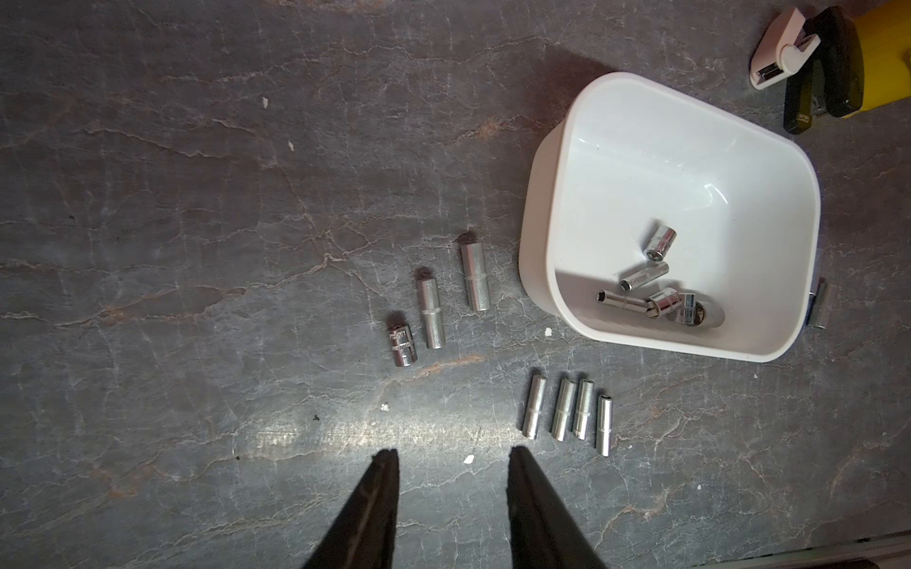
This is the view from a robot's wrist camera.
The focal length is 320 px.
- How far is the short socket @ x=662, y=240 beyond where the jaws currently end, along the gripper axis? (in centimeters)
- Still 21 centimeters.
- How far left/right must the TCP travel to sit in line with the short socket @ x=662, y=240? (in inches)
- That's 7 inches to the right.
